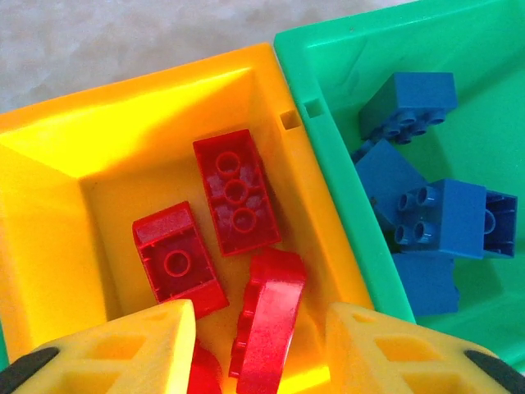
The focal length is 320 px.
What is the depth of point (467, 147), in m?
0.191
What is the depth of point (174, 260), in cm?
16.7
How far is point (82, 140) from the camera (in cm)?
13.8
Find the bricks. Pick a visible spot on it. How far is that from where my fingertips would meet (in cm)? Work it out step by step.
Where the fingertips would meet: at (259, 317), depth ≈ 9.4 cm
Bricks: at (235, 191), depth ≈ 17.4 cm
Forward = object depth - fingertip depth = 17.4 - 9.4 = 8.0 cm
Right of the fingertips ≈ -1.2 cm
Down from the fingertips ≈ -3.9 cm
Straight-line distance = √(forward² + right² + down²) = √(8.0² + (-1.2)² + (-3.9)²) = 9.0 cm
